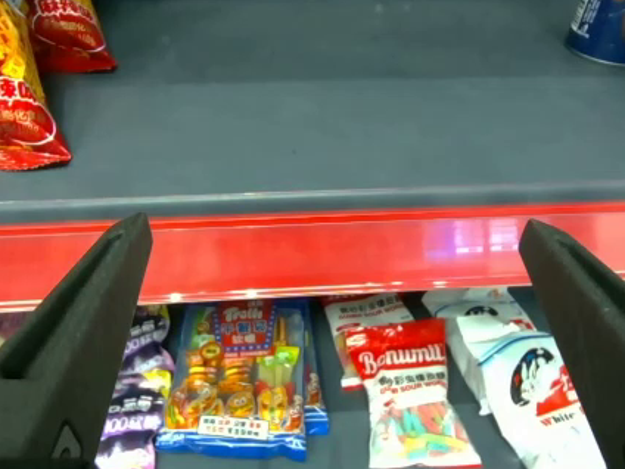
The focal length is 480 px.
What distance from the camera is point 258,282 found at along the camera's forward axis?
20.5 cm

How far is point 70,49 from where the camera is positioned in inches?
11.51

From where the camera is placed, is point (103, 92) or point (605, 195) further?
point (103, 92)

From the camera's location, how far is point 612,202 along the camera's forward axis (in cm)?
21.6

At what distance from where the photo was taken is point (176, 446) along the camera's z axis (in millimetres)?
471

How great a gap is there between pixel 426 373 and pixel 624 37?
0.361 m

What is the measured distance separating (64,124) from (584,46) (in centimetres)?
33.0

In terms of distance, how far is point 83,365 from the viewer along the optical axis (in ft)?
0.275

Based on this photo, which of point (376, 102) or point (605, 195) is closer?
point (605, 195)

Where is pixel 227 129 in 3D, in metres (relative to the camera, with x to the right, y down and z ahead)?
(-0.044, -0.054, 0.250)

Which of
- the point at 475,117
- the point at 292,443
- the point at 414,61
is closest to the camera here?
the point at 475,117

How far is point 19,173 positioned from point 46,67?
110mm

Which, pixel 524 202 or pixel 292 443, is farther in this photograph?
pixel 292 443

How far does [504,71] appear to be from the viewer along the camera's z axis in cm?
31.2

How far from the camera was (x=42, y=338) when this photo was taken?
0.083 meters

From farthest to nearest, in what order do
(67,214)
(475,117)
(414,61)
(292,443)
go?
(292,443)
(414,61)
(475,117)
(67,214)

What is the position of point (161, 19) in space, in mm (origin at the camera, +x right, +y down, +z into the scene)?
(-114, -161, 366)

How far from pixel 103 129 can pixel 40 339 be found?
19.0 centimetres

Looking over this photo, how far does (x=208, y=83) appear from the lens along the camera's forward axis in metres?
0.290

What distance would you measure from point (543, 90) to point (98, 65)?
0.271 metres

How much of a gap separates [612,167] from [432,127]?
8.7 centimetres

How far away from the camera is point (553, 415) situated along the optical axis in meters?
0.493

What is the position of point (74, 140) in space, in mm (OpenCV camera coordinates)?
(-119, -47, 239)
